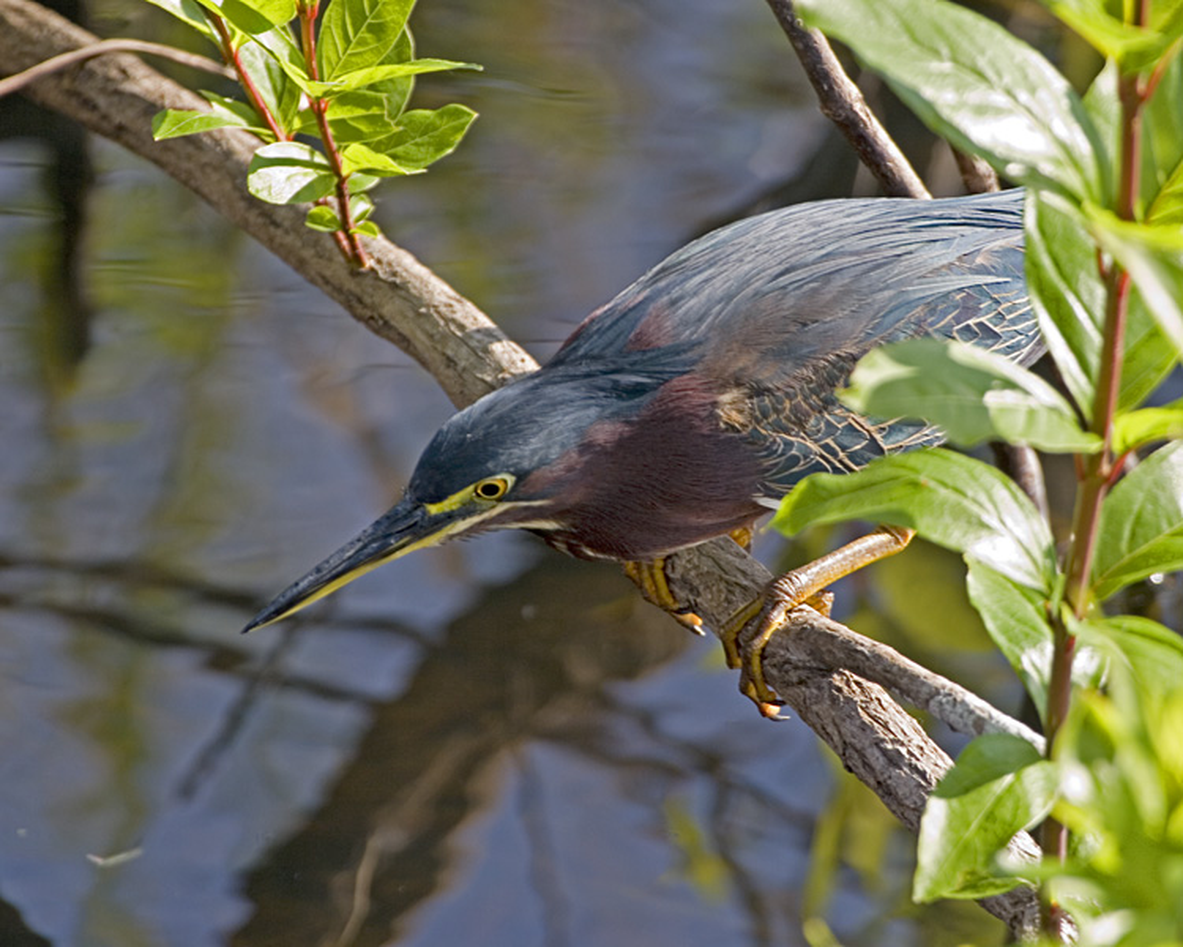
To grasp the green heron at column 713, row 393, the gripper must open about 10.8 cm.
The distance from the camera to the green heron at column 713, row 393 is 58.5 cm.
